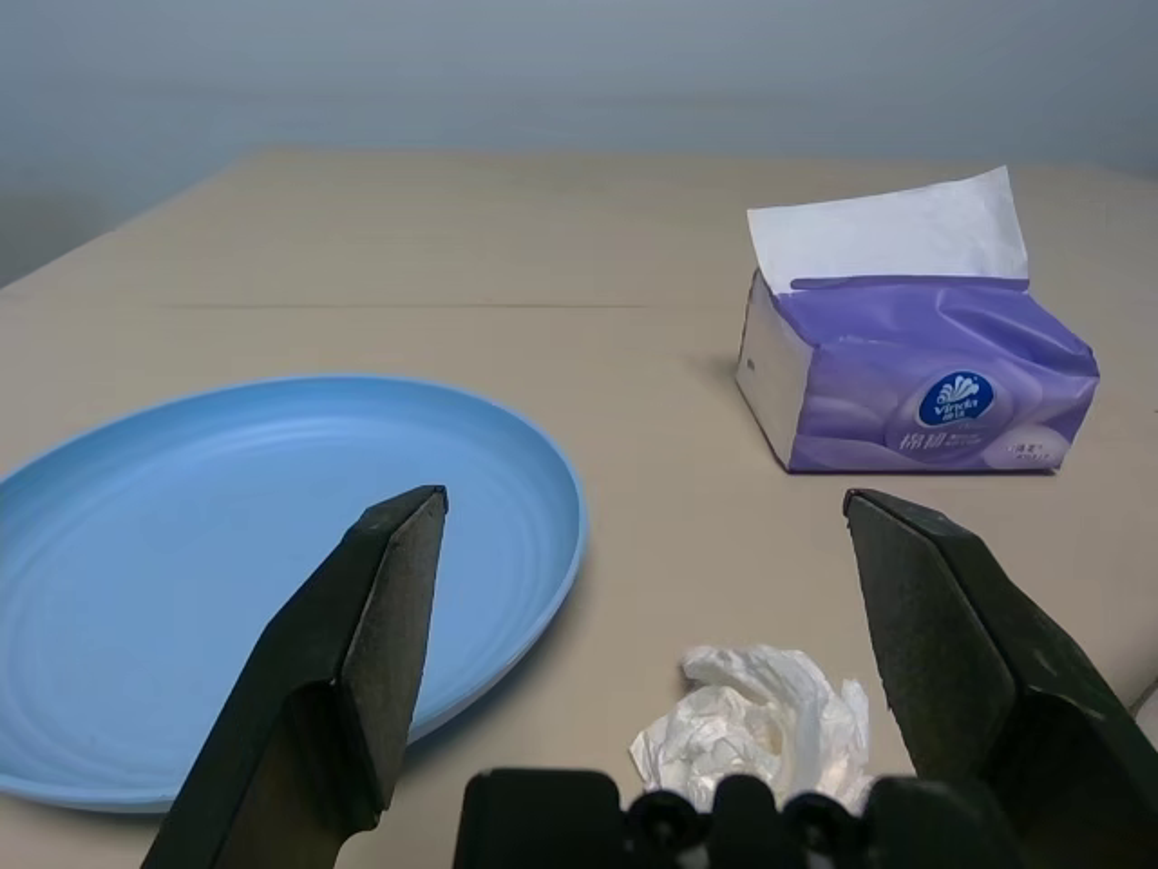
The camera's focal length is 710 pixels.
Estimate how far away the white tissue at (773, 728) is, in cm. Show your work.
Physical size: about 5.3 cm
Edge pixels: (648, 728), (867, 728)
Size in the image = 867 - 648 = 219 px
Depth = focal length * physical size / size in the image = 710 * 5.3 / 219 = 17.2 cm
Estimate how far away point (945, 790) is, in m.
0.062
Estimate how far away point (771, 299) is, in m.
0.297
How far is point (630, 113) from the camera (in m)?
1.109
